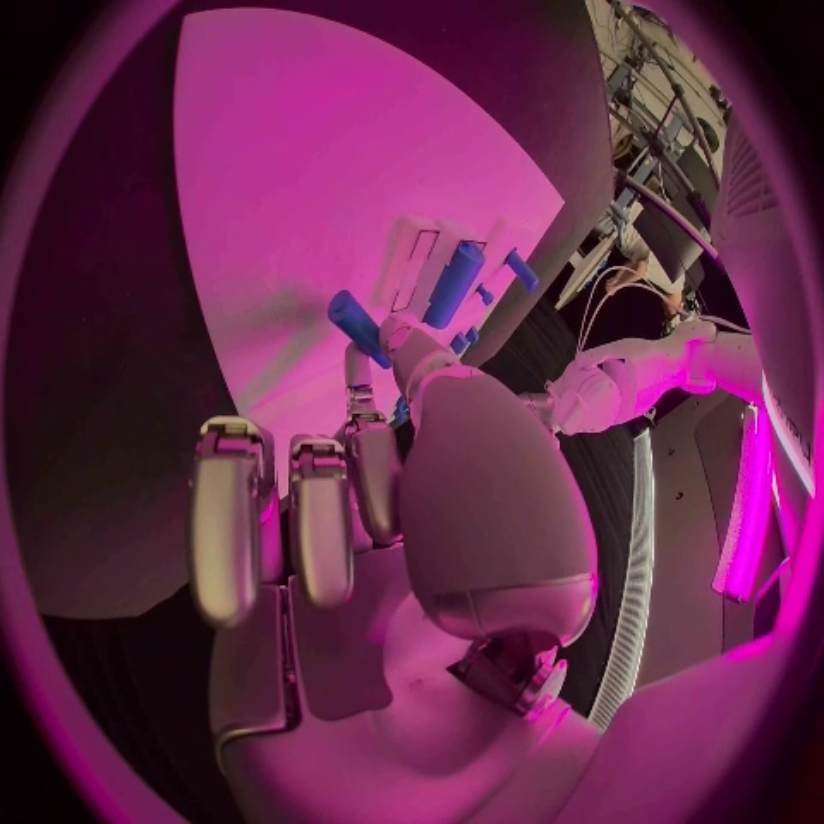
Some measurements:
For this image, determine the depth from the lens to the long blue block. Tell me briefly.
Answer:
Around 161 mm.
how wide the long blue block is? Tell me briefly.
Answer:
It measures about 24 mm.
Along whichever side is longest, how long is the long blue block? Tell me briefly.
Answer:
Somewhere around 65 mm.
